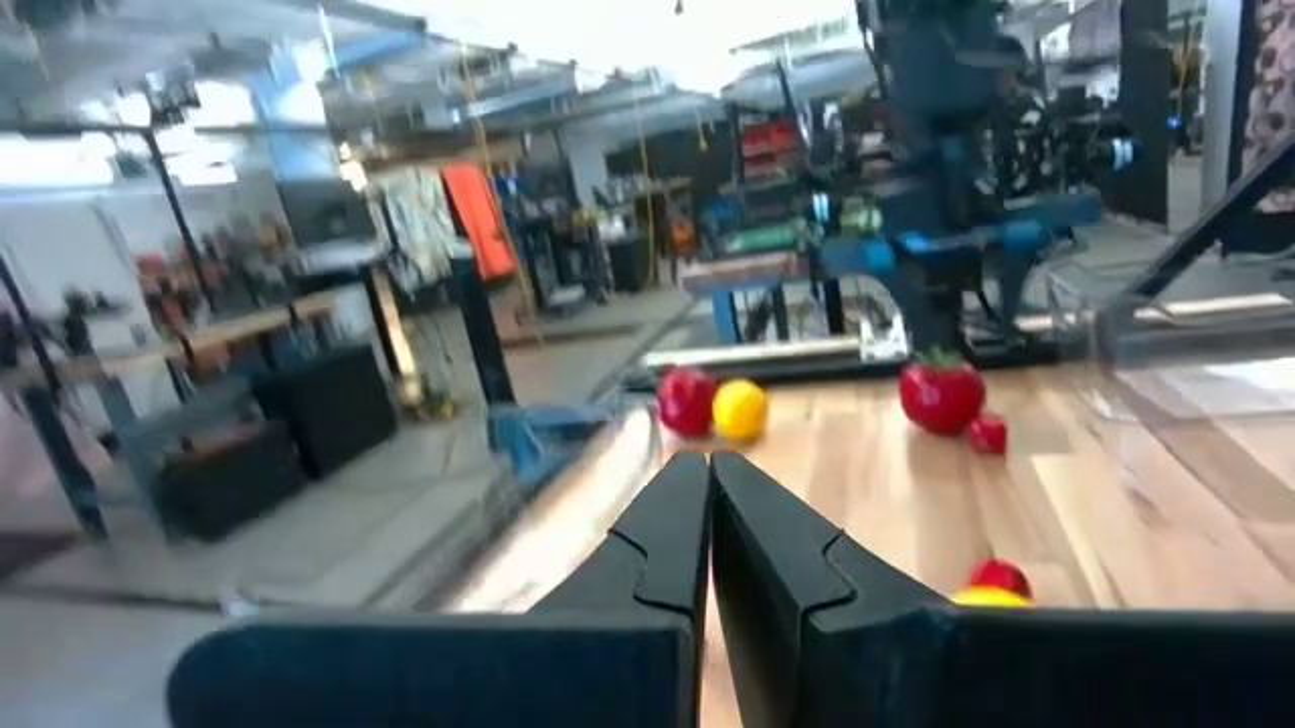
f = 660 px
- To grab the fruit @ <739, 397> from the side while staying clear of the red tomato @ <941, 391>, approach from its right or left side, camera's view?
= left
- From the viewpoint of someone standing in front of the camera but facing toward the lens, on which side, right or left, does the red tomato @ <941, 391> sit relative to the fruit @ <739, 397>?
= left
